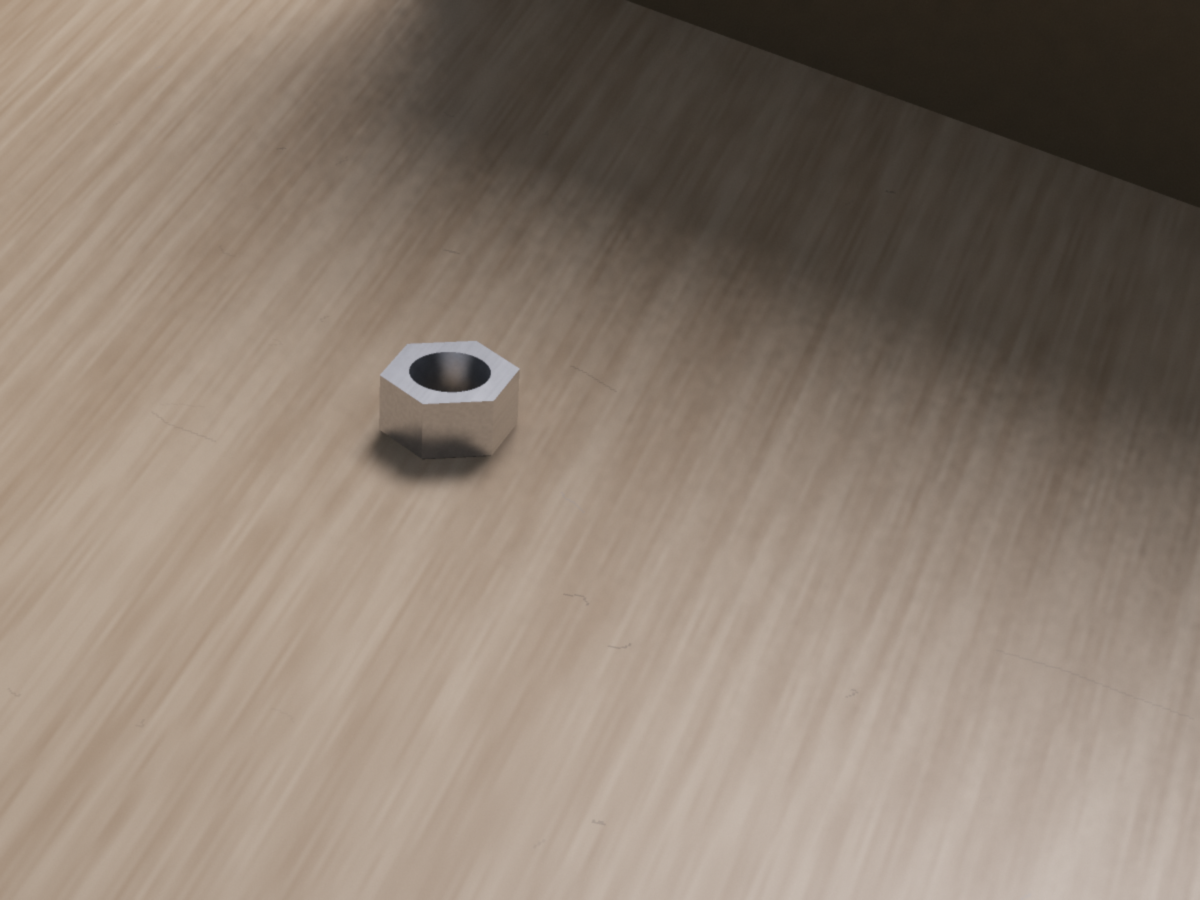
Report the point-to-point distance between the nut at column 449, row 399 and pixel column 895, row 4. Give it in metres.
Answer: approx. 0.163 metres
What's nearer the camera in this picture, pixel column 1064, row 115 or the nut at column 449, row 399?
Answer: the nut at column 449, row 399
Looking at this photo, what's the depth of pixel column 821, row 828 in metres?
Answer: approx. 0.460 metres
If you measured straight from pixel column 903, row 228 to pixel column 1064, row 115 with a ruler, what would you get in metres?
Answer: approx. 0.046 metres
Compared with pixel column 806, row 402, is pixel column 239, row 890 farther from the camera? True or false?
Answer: false
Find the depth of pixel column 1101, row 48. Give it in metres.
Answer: approx. 0.627 metres
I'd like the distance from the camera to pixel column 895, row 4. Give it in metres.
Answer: approx. 0.653 metres
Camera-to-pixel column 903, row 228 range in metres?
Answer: approx. 0.614 metres
